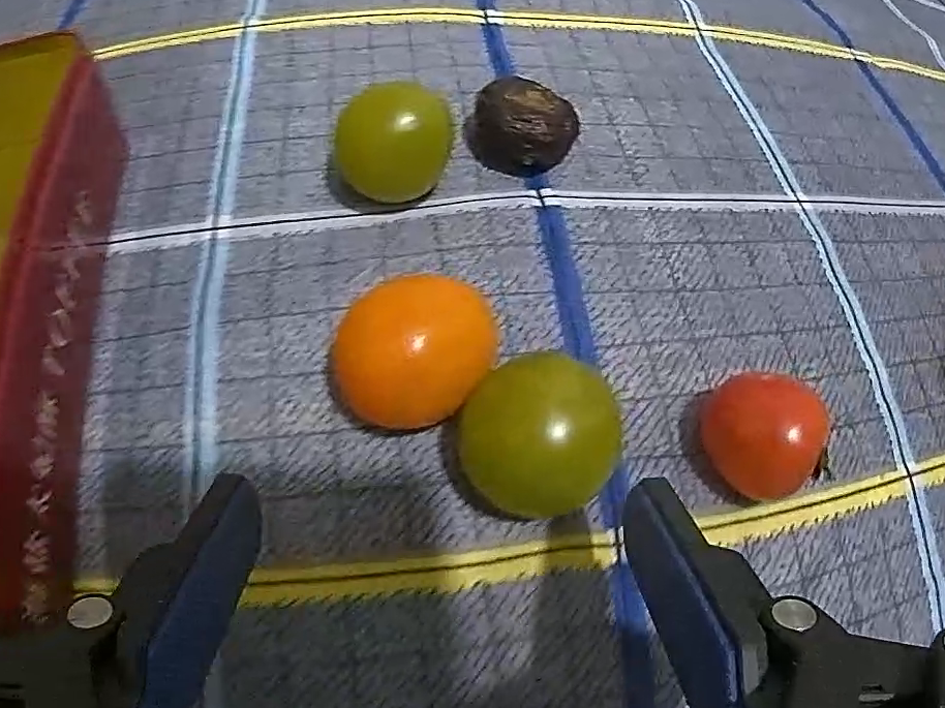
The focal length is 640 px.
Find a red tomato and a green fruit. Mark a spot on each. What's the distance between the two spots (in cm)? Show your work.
Red tomato: pixel (761, 421), depth ≈ 13.6 cm
Green fruit: pixel (543, 421), depth ≈ 12.7 cm
Gap across the image ≈ 5.6 cm
Depth gap = 13.6 - 12.7 = 0.9 cm
Straight-line distance = √(gap across the image² + depth gap²) = √(5.6² + 0.9²) = 5.7 cm
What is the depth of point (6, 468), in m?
0.109
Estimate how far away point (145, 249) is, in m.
0.184
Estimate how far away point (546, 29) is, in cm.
25.4
